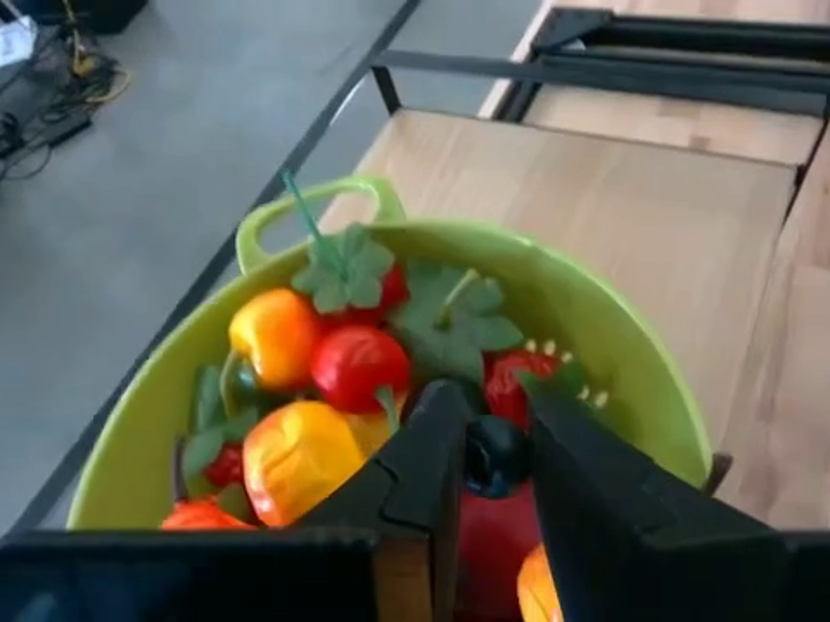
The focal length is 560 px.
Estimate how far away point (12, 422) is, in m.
1.486
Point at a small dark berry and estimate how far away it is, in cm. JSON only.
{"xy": [495, 453], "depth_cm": 9.3}
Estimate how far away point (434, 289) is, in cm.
15.7
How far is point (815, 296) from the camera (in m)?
0.351
